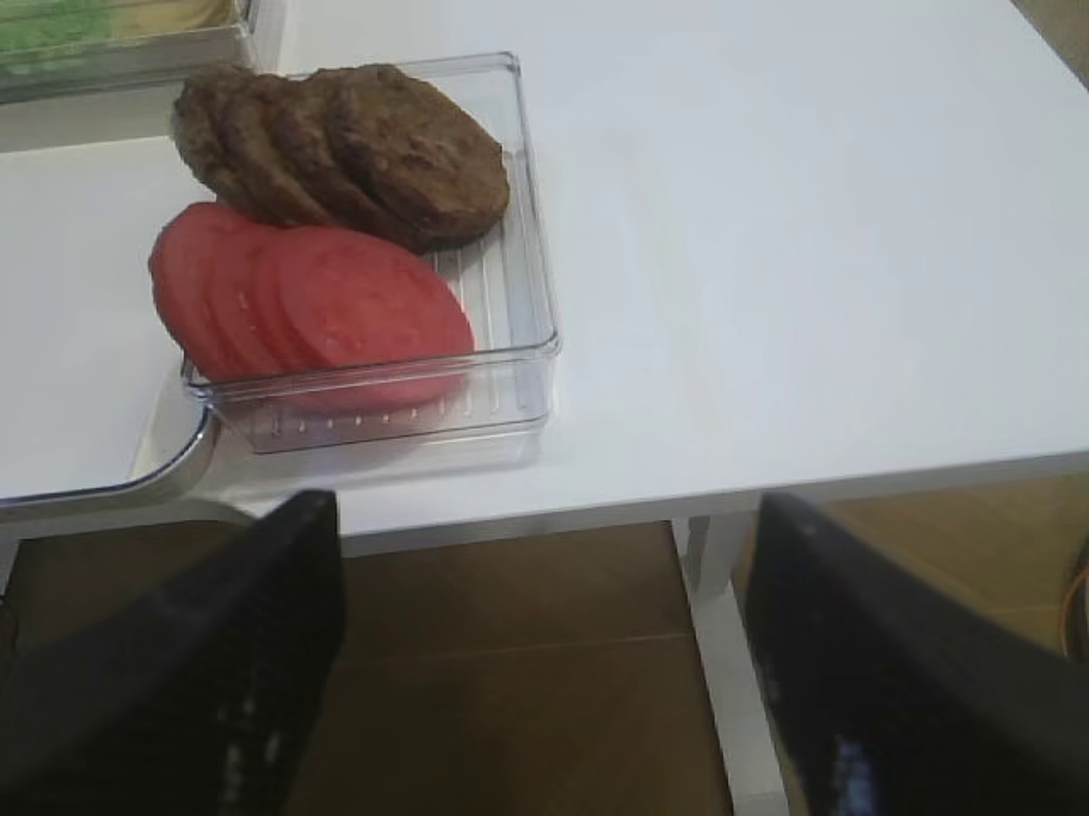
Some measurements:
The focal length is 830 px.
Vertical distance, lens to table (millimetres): 272
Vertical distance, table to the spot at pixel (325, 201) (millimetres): 48
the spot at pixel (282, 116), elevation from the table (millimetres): 69
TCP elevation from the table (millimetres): 159
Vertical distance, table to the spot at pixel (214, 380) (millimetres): 47
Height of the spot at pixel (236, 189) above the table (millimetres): 58
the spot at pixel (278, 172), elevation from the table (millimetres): 62
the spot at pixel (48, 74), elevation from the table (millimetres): 36
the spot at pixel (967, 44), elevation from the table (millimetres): 0
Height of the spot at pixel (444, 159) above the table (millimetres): 37
